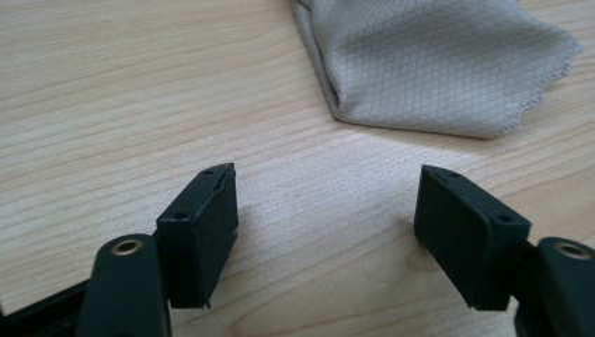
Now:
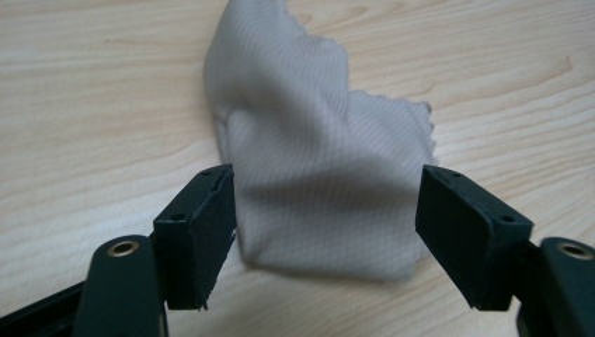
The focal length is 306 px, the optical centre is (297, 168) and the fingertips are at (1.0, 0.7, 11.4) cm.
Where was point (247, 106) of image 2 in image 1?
out of view
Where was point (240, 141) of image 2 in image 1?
[327, 10]
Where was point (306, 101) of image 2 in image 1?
out of view
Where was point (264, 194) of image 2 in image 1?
[358, 43]
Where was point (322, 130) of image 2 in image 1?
out of view
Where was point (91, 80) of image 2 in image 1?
out of view
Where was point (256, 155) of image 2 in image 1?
[348, 11]
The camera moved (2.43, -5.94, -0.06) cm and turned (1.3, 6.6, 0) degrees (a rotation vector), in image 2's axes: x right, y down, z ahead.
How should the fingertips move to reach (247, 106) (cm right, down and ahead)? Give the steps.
Same point in image 1: out of view, so can't triangulate
Depth ≈ 15.3 cm
Right of the camera = (x − centre x) × depth ÷ focal length = (247 − 297) × 15.3 ÷ 306 = -2.5 cm
Down from the camera = (y − centre y) × depth ÷ focal length = (106 − 168) × 15.3 ÷ 306 = -3.1 cm
From the fingertips = (right, down, depth) − fingertips = (-2.5, -3.1, 15.3) − (1.0, 0.7, 11.4) = (-3.5, -3.8, 3.9) cm
If I closed now, would that point be between the fingertips? no
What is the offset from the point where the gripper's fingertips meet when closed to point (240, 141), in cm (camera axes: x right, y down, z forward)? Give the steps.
Same point in image 1: (327, 10)
Lens distortion: small
With the camera's turn undone = (327, 10) rotated by (-1.3, -6.6, 0) degrees = (292, 19)
Shift in y = 19 − 141 = -122 px
Pixels from centre = 19 − 168 = -149 px
Depth = (focal length × move down − pixels from centre × move ahead) ÷ shift = (306 × (-5.94) − (-149) × (-0.06)) ÷ (-122) = (-1817.64 − 8.94) ÷ (-122) = -1826.58 ÷ (-122) = 15.0 cm
Right of the camera = (x − centre x) × depth ÷ focal length = (240 − 297) × 15.0 ÷ 306 = -2.8 cm
Down from the camera = (y − centre y) × depth ÷ focal length = (141 − 168) × 15.0 ÷ 306 = -1.3 cm
From the fingertips = (right, down, depth) − fingertips = (-2.8, -1.3, 15.0) − (1.0, 0.7, 11.4) = (-3.8, -2.0, 3.6) cm
If I closed now, would that point be between the fingertips? no
